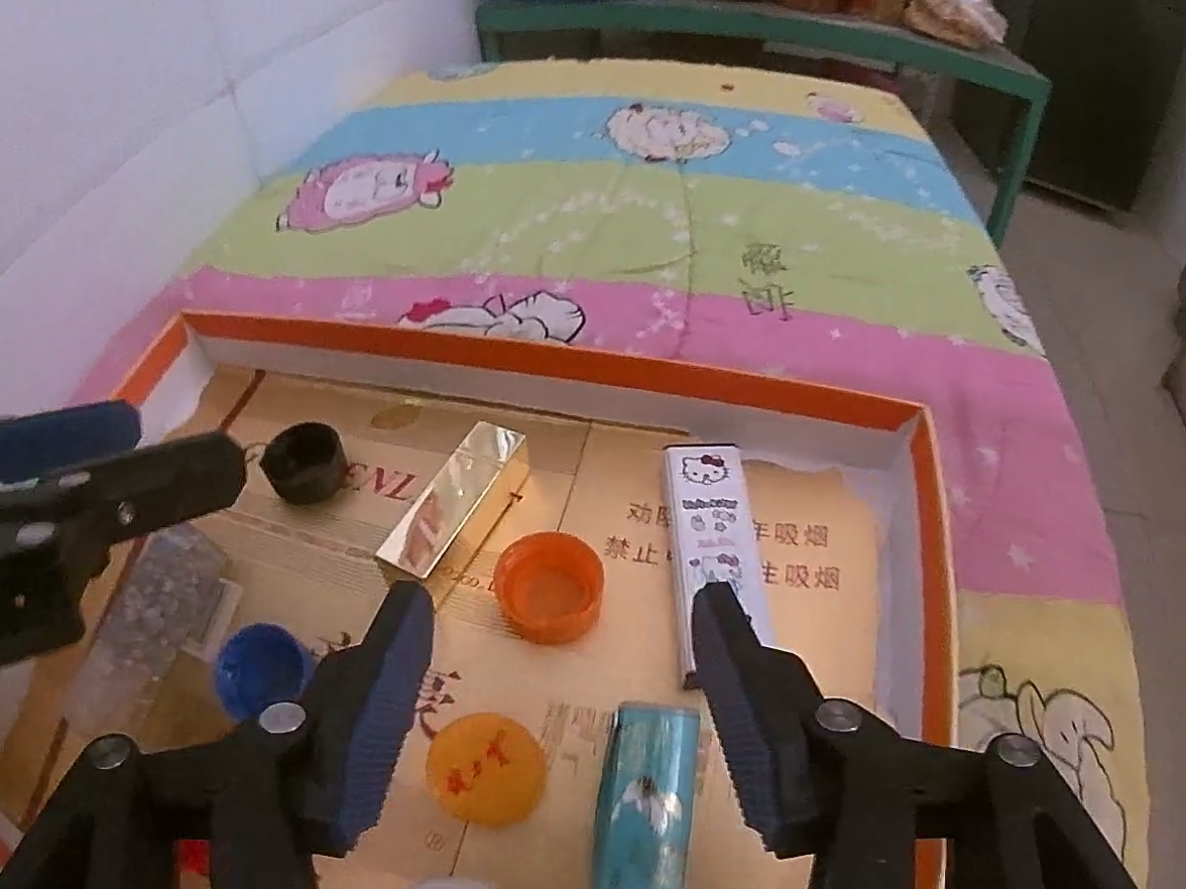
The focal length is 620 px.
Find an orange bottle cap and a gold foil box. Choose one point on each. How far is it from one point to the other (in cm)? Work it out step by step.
Orange bottle cap: at (551, 587), depth ≈ 17.5 cm
Gold foil box: at (453, 516), depth ≈ 17.7 cm
Gap in the image plane ≈ 3.5 cm
Depth gap = 17.7 − 17.5 = 0.2 cm
Distance = √(gap in the image plane² + depth gap²) = √(3.5² + 0.2²) = 3.5 cm
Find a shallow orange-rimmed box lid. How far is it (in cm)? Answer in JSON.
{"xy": [559, 365], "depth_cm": 20.7}
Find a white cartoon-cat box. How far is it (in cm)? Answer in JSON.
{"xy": [715, 541], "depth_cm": 17.2}
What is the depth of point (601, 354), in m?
0.199
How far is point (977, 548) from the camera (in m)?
0.178
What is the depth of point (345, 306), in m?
0.279
